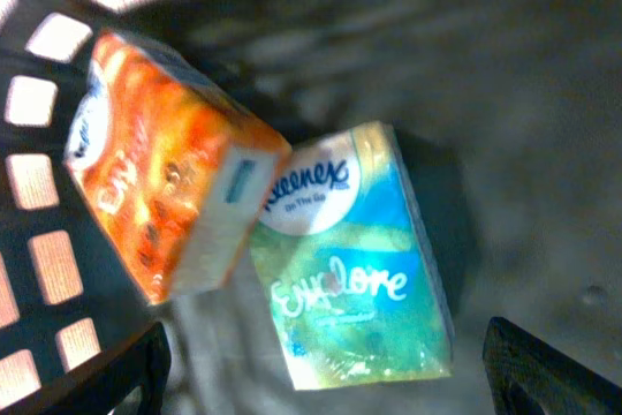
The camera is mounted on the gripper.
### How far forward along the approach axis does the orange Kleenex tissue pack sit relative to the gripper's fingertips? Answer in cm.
The orange Kleenex tissue pack: 1.5 cm.

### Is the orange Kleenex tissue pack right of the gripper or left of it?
left

